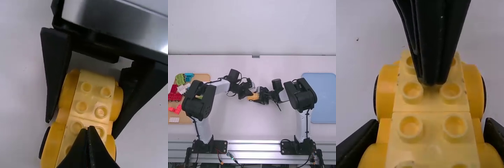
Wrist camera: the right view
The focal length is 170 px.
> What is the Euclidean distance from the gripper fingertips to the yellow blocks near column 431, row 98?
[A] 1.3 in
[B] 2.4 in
A
